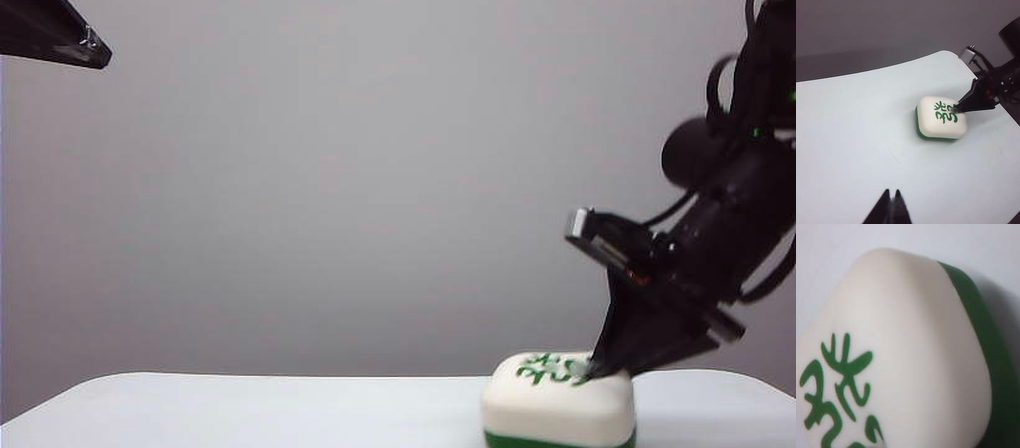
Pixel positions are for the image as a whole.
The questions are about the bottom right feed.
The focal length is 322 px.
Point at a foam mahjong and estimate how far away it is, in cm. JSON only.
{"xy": [913, 395], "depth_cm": 9.4}
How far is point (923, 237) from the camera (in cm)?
18.4
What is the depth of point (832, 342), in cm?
11.5
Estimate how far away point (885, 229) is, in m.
0.199
